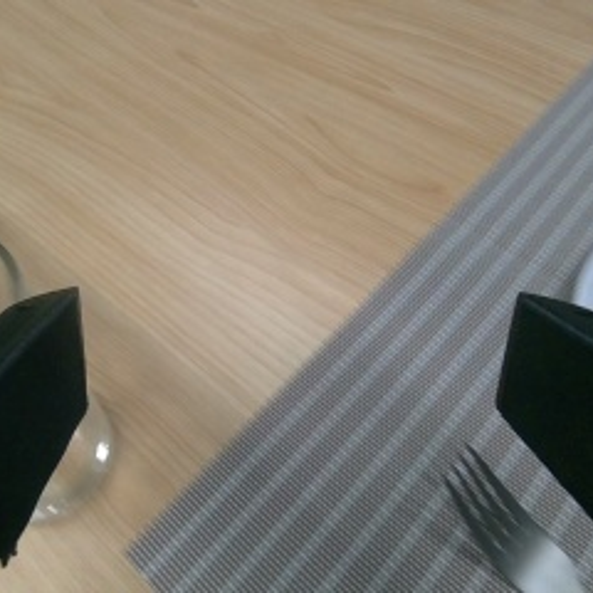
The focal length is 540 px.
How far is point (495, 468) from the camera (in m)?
0.215
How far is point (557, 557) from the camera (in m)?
0.194
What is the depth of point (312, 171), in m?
0.315
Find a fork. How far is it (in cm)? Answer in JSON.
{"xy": [507, 539], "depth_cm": 19.7}
